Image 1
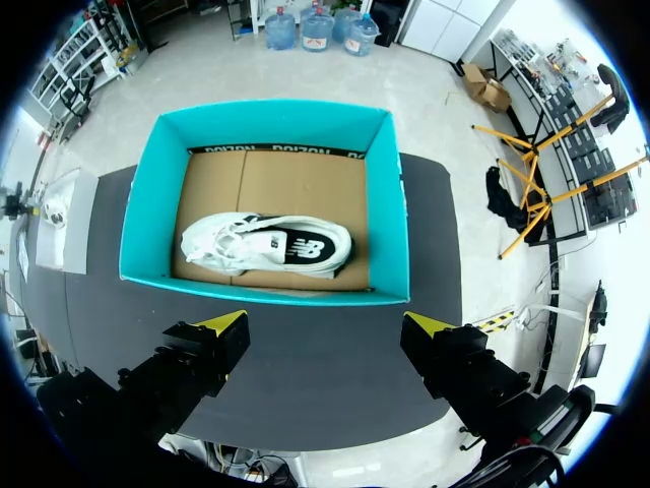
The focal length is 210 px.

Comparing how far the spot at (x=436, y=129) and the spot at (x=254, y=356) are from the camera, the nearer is the spot at (x=254, y=356).
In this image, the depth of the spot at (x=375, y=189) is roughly 1.2ft.
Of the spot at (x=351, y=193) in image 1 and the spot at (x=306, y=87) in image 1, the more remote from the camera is the spot at (x=306, y=87) in image 1.
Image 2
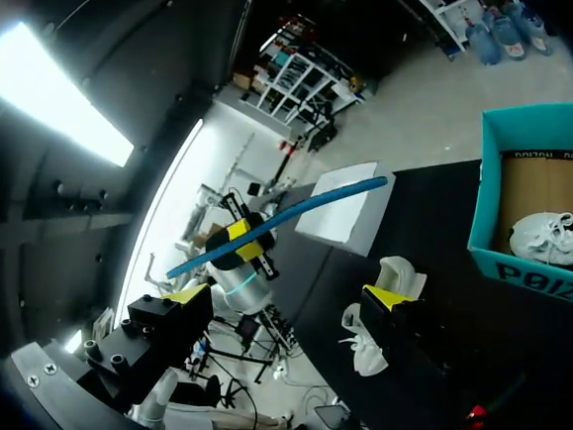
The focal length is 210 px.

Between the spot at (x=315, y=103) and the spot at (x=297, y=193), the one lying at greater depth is the spot at (x=315, y=103).
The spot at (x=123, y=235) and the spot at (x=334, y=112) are 17.8ft apart.
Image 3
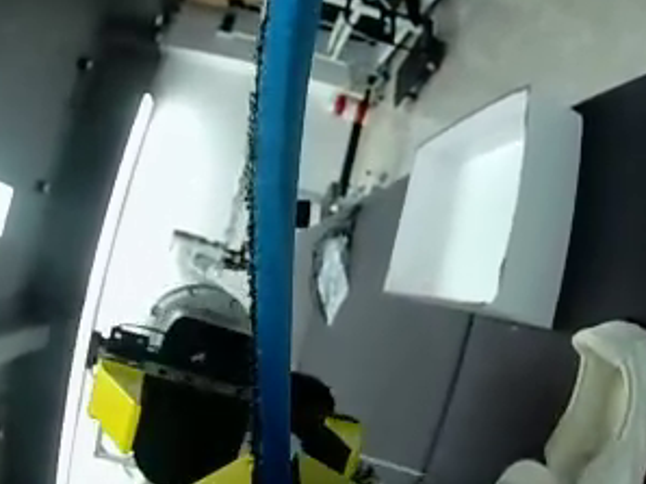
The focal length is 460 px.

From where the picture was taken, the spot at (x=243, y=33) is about 16.2ft away.
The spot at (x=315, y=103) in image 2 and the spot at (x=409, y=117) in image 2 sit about 8.4ft from each other.
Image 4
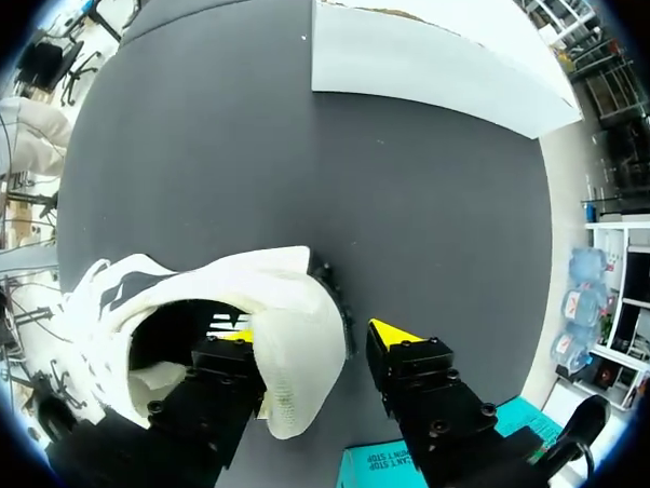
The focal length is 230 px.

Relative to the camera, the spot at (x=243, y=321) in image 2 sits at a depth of 6.4ft.
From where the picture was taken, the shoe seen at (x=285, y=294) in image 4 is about 0.3ft away.
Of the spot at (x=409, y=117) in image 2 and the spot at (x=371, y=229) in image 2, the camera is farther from the spot at (x=409, y=117) in image 2.
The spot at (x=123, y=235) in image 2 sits 12.4ft from the camera.
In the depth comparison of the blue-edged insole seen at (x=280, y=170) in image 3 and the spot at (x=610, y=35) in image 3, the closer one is the blue-edged insole seen at (x=280, y=170) in image 3.
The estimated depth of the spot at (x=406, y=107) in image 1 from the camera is 4.7ft.
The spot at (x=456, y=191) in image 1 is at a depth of 4.5ft.
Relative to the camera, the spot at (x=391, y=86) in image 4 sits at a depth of 0.5ft.
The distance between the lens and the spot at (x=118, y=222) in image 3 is 14.9ft.
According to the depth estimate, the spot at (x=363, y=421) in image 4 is 0.6ft from the camera.
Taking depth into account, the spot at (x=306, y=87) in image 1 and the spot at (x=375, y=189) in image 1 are 4.9ft apart.
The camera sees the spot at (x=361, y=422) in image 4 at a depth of 0.6ft.
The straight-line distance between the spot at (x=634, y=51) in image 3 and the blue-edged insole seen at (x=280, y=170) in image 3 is 6.3ft.
